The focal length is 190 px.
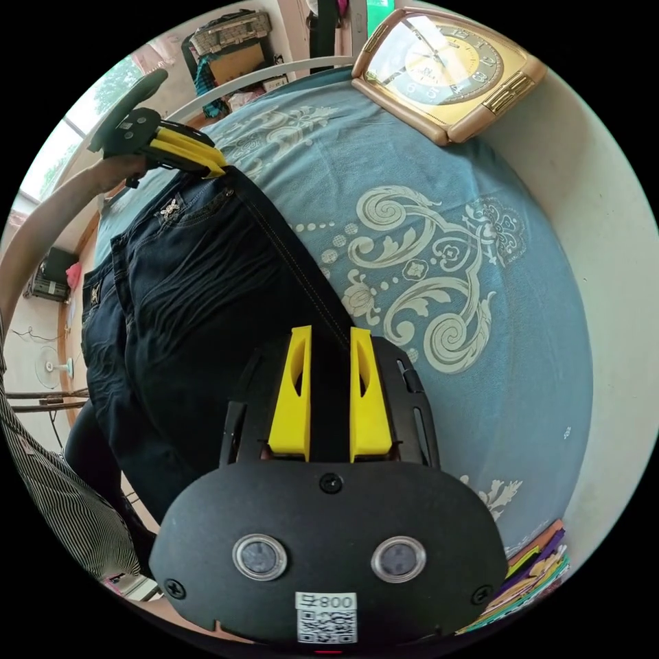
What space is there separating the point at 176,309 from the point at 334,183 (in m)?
0.290

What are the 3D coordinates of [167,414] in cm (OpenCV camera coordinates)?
(-23.3, 11.0, 20.1)

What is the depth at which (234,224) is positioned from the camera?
0.724 ft

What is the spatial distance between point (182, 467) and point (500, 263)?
0.566 m

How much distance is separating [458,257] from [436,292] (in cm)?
6.3

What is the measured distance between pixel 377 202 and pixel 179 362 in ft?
1.137

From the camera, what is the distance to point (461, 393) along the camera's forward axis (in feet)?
0.664

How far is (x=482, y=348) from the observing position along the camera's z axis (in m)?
0.202

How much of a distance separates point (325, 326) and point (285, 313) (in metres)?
0.047

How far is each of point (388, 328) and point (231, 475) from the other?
203 mm

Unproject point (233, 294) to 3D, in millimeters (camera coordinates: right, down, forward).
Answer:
(-120, -52, 214)

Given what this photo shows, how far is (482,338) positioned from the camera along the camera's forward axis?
0.203 meters

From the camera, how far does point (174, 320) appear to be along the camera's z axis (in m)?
0.214

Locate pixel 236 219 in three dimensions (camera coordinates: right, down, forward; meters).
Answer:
(-0.134, -0.162, 0.220)

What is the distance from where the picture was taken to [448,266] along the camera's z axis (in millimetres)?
212

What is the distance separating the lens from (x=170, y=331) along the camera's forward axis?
0.700ft

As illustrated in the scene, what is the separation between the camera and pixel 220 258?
0.727 ft

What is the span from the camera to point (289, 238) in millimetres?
212
